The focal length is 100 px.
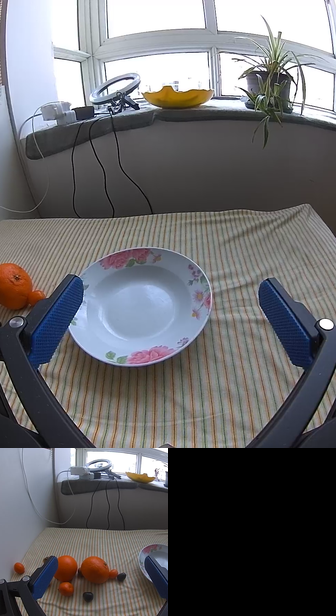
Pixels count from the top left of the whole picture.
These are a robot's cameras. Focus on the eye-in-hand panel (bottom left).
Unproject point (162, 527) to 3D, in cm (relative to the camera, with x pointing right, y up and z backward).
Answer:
(53.5, 2.4, -55.7)

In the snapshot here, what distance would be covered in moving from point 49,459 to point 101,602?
2.096 feet

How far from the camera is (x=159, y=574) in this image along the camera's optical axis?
0.06 metres

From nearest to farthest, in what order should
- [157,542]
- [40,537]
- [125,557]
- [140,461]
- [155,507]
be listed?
[125,557] < [157,542] < [40,537] < [155,507] < [140,461]

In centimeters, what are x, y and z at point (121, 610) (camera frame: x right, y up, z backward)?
(7.5, -18.3, -17.4)

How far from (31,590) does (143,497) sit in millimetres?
608

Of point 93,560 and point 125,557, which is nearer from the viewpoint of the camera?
point 93,560

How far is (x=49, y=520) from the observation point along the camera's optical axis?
0.51 metres

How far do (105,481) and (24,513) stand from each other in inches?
16.34

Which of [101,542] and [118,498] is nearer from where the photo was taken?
[101,542]

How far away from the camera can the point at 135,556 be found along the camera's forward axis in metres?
0.31

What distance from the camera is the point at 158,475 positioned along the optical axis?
2.831 ft

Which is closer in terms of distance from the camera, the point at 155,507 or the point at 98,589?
the point at 98,589

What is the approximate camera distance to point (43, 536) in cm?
44.0

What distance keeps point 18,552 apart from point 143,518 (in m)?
0.67

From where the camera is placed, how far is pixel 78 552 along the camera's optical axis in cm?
35.3

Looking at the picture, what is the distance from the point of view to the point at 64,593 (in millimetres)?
209

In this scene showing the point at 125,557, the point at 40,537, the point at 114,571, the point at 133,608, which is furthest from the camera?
the point at 40,537

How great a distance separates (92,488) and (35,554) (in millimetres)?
417

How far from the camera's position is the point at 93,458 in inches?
41.10

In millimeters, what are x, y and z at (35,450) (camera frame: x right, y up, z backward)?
(-231, 342, -304)

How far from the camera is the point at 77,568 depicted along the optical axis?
0.27 meters

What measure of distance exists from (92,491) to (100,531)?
0.23 meters
